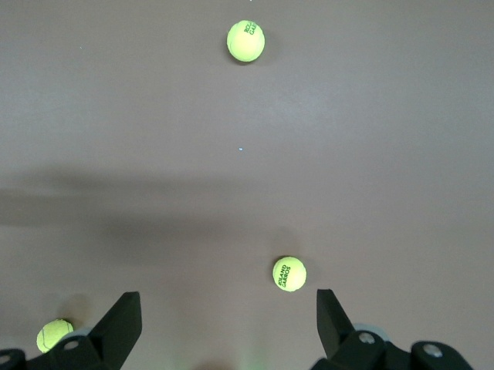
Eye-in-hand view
the ball est. width (mm):
68
